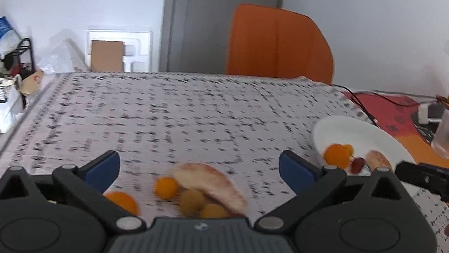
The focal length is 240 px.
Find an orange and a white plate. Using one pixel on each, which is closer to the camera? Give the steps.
Orange: at (166, 188), depth ~ 23.4 cm
White plate: at (336, 129), depth ~ 36.0 cm
Depths: 23.4 < 36.0
Closer to the camera: orange
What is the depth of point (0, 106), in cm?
114.8
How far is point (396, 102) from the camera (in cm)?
60.7
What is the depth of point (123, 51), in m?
1.611
